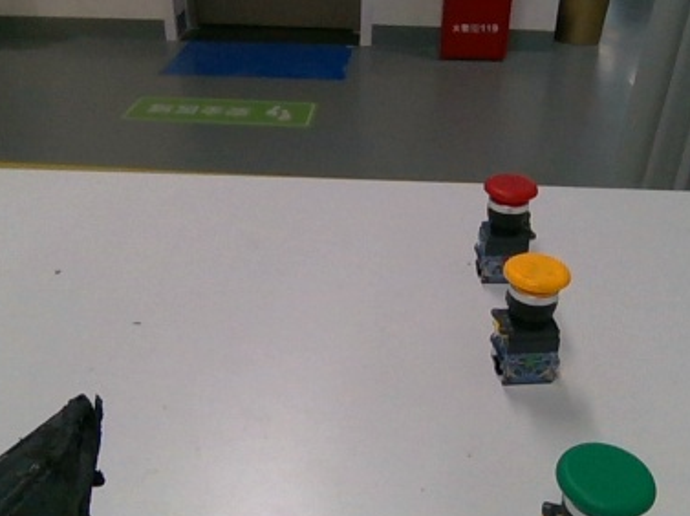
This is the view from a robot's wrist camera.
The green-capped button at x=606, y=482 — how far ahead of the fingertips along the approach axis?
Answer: Around 11.8 cm to go.
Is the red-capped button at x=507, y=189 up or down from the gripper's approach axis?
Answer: To aim directly at the red-capped button at x=507, y=189, the end effector must shift, in its own frame, down.
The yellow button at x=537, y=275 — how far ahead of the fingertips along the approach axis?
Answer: Around 27.2 cm to go.
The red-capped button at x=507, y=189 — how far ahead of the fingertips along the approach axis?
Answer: Around 38.9 cm to go.
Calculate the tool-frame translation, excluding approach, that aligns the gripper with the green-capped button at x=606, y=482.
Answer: The gripper should go 9.5 cm right and 14.0 cm down.
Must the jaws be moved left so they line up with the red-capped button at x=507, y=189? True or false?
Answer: False.
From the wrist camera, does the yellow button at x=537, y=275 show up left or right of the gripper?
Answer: My answer: right.
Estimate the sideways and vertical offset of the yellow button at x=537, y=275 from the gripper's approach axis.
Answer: The alignment correction needed for the yellow button at x=537, y=275 in the gripper's frame is 10.5 cm right and 14.3 cm down.
